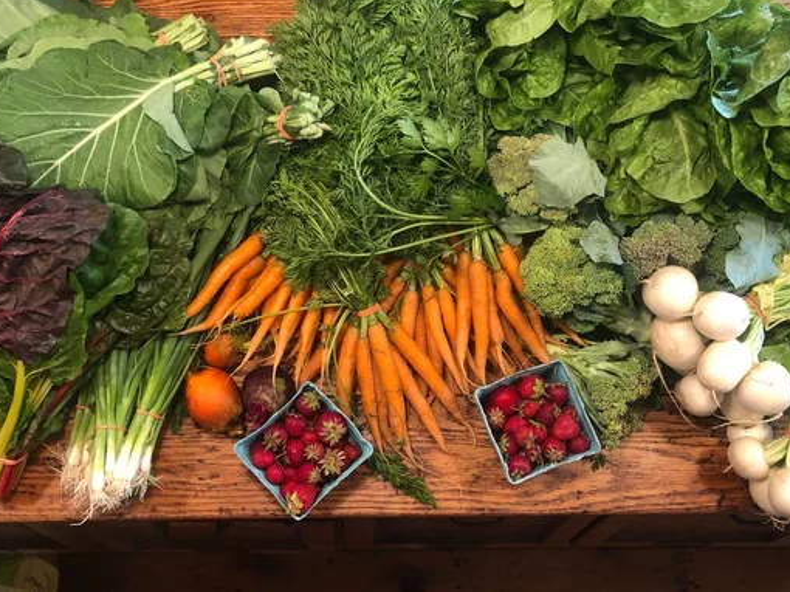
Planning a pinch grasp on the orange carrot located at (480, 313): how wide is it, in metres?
0.018 m
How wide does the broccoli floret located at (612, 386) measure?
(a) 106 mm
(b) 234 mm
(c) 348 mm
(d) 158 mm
(a)
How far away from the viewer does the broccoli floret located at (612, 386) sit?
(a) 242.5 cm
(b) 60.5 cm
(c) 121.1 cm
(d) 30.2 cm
(c)
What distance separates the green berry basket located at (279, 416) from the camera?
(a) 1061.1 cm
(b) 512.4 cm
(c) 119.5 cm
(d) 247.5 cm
(c)
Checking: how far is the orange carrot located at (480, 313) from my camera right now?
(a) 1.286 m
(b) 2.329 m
(a)
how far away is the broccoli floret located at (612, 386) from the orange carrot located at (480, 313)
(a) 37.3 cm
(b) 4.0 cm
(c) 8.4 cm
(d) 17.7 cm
(d)
